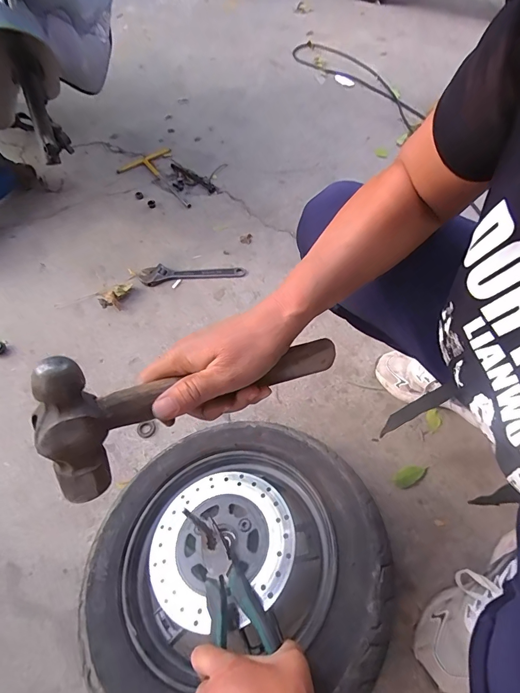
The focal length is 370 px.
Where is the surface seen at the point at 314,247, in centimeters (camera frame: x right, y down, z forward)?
(5.1, -9.3, 34.6)

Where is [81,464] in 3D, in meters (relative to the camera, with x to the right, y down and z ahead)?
(-0.123, 0.081, 0.255)

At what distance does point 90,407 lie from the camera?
24.9 cm

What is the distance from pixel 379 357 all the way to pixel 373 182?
0.44m

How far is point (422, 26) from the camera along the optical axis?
1.54 meters

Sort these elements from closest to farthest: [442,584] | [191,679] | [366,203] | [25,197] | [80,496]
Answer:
[80,496] → [366,203] → [191,679] → [442,584] → [25,197]

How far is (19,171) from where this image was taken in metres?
0.95

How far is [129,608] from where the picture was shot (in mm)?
438

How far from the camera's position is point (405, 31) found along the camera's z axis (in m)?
1.59

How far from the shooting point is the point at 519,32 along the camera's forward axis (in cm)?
20.9

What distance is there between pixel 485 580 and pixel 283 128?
51.88 inches

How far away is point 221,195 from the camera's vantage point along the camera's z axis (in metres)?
1.04

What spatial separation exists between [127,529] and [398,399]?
0.50 m

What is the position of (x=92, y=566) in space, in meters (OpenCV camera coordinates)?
(-0.212, 0.278, 0.468)

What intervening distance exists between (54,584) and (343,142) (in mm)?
1324

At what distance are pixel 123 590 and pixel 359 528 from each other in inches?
11.73

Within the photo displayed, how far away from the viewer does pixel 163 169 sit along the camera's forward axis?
43.48 inches

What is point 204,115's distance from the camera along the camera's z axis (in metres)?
1.26

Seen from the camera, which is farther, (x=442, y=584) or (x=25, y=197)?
(x=25, y=197)

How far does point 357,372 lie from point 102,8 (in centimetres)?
125.1

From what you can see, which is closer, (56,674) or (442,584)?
(56,674)

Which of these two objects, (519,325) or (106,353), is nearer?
(519,325)

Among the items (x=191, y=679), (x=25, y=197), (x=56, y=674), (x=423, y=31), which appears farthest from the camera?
(x=423, y=31)
